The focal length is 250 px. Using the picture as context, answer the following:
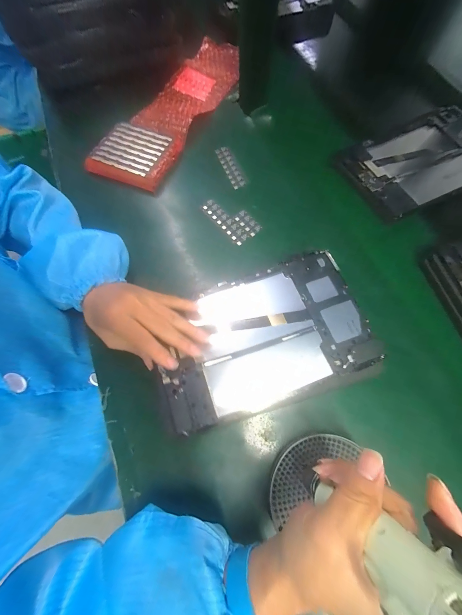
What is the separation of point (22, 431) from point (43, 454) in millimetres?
43

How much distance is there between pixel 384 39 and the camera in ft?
2.660

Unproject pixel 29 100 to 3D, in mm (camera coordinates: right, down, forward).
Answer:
(-620, -635, 769)

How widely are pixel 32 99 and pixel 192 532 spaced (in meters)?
1.151

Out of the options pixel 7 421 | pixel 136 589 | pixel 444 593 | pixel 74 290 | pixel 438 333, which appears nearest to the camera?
pixel 444 593

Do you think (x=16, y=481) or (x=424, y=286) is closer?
(x=16, y=481)

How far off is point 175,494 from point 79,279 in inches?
9.99

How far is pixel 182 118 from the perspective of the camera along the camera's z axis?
1.394 ft

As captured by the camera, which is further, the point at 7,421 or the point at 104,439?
the point at 104,439

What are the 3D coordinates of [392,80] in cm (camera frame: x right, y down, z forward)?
(35.7, -50.3, 55.5)

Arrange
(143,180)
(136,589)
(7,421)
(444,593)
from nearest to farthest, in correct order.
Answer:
(444,593)
(136,589)
(7,421)
(143,180)

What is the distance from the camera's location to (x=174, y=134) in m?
0.431

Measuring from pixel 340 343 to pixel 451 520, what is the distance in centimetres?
16.1

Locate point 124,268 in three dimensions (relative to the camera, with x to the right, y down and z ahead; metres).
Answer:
(-0.131, -0.048, 0.310)

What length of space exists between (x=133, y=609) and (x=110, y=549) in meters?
0.054

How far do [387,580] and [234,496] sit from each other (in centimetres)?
17.5

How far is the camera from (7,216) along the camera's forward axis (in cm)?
30.1

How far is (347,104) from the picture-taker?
0.648m

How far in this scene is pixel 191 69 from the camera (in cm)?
48.7

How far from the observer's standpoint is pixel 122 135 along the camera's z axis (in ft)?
1.380

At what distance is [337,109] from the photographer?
2.272 feet

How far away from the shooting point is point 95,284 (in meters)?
0.283

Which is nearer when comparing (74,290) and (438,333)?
(74,290)
